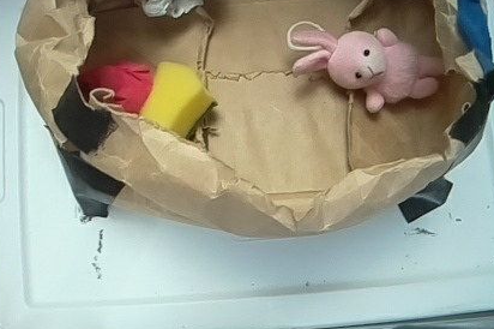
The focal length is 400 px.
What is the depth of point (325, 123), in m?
0.294
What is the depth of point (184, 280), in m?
0.294
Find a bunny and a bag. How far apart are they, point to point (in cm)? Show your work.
Bunny: at (379, 64), depth ≈ 25.4 cm
Bag: at (291, 157), depth ≈ 29.3 cm
Offset in the image plane ≈ 7.5 cm
Depth offset = 29.3 - 25.4 = 3.9 cm
Straight-line distance = √(offset in the image plane² + depth offset²) = √(7.5² + 3.9²) = 8.5 cm
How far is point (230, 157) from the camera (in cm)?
29.4
